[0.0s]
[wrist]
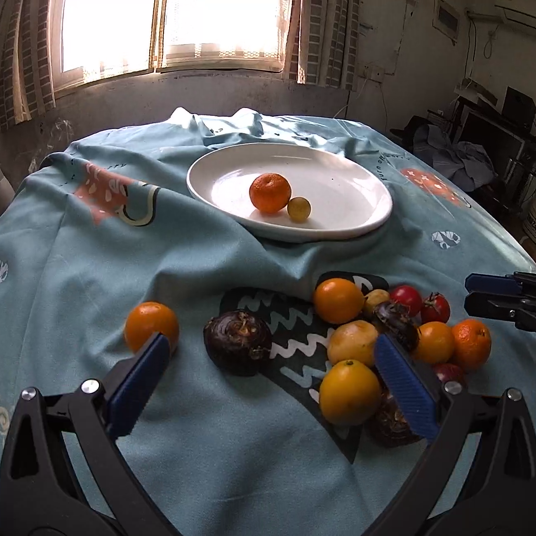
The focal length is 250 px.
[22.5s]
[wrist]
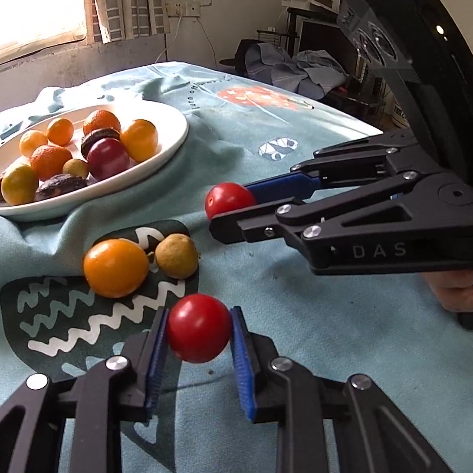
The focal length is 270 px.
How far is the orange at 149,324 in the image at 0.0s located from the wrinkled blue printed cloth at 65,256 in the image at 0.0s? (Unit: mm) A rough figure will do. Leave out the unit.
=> 144
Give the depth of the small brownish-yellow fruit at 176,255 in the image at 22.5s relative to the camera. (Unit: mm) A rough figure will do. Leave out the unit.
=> 156
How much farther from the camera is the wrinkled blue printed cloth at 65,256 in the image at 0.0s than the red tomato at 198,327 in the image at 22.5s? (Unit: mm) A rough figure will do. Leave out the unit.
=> 88
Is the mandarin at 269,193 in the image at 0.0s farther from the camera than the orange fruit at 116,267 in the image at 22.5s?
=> yes
